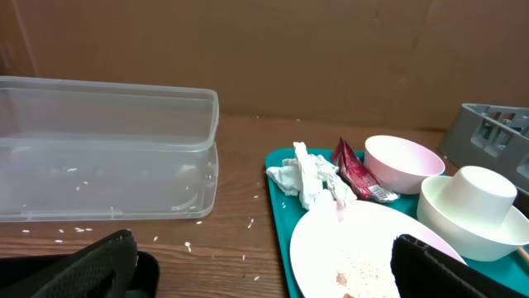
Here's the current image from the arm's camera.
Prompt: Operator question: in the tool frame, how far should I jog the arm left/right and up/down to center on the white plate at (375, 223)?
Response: right 13.3 cm and down 15.0 cm

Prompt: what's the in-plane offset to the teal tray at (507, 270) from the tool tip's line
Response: right 28.1 cm and down 18.8 cm

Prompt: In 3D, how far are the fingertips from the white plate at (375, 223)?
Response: approximately 26.9 cm

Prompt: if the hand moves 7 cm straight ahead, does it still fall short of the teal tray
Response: yep

